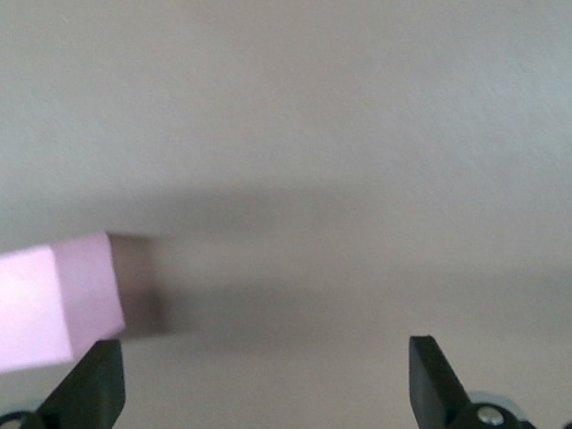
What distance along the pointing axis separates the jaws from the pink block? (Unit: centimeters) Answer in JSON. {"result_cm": 9.9}
